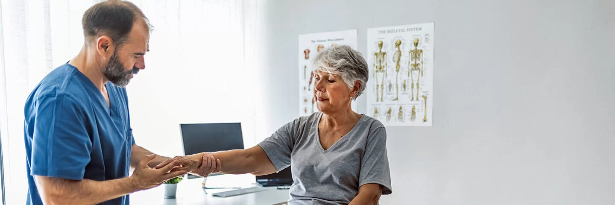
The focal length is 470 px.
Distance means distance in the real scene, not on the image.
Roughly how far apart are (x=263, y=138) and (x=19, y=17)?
2068 mm

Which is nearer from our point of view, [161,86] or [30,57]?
[30,57]

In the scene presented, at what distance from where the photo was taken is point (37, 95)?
140cm

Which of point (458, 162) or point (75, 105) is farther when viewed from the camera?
point (458, 162)

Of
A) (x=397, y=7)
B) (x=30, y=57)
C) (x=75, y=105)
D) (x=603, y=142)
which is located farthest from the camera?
(x=397, y=7)

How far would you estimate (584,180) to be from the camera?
2.83 metres

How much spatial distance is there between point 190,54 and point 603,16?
103 inches

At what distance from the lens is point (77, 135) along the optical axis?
4.47 ft

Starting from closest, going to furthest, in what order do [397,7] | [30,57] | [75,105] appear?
[75,105] < [30,57] < [397,7]

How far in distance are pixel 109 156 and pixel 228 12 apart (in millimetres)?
2338

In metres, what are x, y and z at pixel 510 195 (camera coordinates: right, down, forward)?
(1.30, 0.60, 3.03)

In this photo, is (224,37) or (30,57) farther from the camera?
(224,37)

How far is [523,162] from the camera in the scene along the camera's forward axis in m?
2.98

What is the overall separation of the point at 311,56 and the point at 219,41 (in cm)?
72

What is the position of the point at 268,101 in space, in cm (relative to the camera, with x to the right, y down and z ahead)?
(-33, -1, 395)

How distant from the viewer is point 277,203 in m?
2.75

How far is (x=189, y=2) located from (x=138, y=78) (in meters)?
0.71

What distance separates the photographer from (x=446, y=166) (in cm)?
321

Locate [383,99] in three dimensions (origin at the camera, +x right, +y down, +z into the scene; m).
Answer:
(0.55, -0.02, 3.42)

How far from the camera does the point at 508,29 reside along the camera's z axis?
3.00 m

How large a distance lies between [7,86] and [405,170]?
2456 mm

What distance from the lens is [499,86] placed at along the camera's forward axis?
3.03 meters

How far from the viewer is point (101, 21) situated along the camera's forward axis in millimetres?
1481
